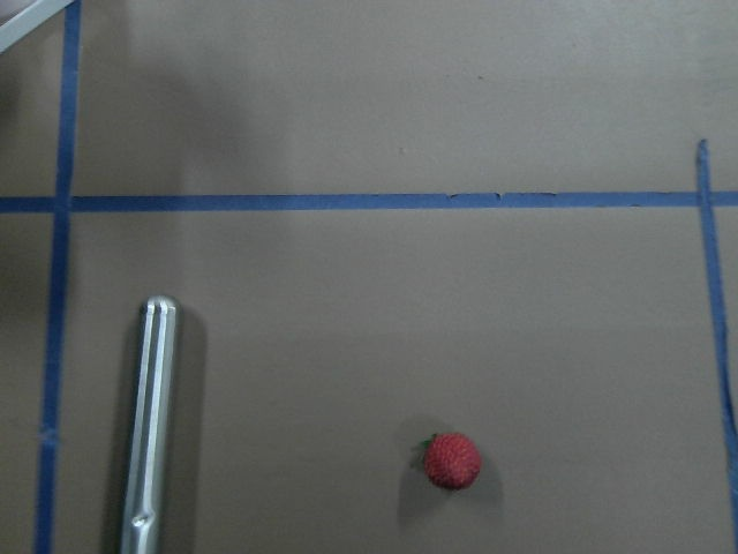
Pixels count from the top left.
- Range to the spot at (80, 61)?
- Estimated at 330 mm.
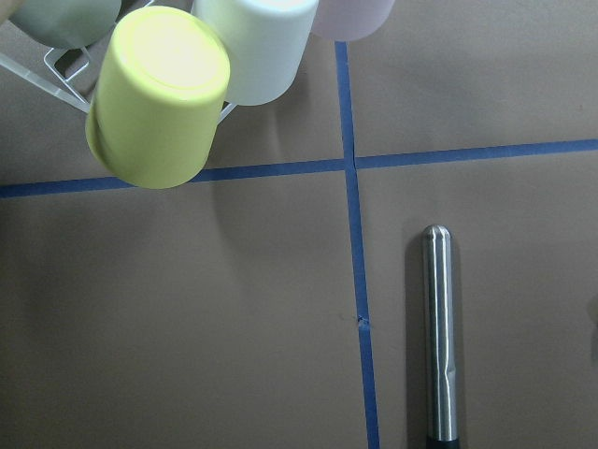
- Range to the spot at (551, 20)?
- Estimated at 370 mm.
